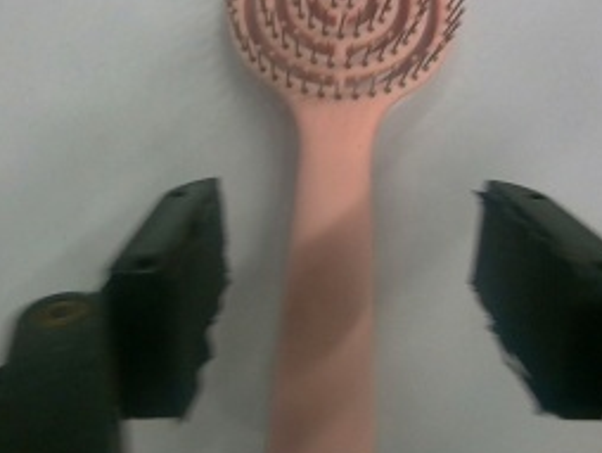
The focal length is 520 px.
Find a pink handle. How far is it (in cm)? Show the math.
Pixel: (323, 435)
Opposite edges: (286, 294), (371, 296)
Apparent span = sqrt((371 - 286)**2 + (296 - 294)**2) = 85 px
Real span ~ 2.4 cm
Depth = focal length * real span / apparent span = 520 * 2.4 / 85 = 14.7 cm
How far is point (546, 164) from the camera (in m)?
0.167
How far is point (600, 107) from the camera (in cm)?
16.8
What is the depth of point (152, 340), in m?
0.074
